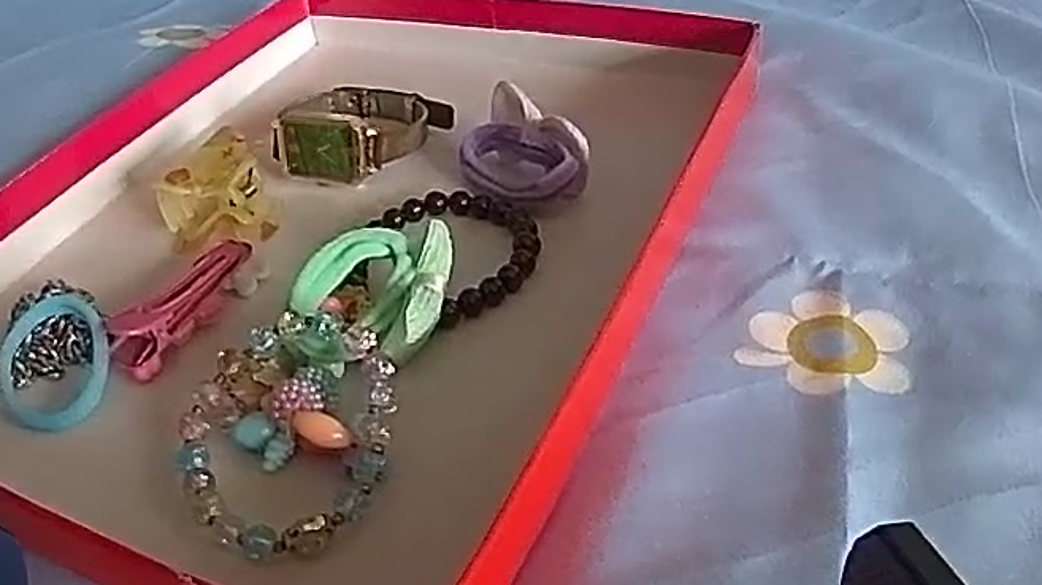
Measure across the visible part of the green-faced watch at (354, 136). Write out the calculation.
Physical span ≈ 5.4 cm
Opposite edges: (273, 136), (425, 136)
Span in pixels = 425 - 273 = 152 px
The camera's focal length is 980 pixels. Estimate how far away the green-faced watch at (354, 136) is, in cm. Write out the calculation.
Depth = focal length * physical span / span in pixels = 980 * 5.4 / 152 = 34.8 cm
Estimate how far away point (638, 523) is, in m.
0.198
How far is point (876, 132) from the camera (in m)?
0.324
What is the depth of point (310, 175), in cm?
33.9
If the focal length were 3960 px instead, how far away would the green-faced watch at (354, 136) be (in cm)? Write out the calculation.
Depth = focal length * physical span / span in pixels = 3960 * 5.4 / 152 = 140.7 cm
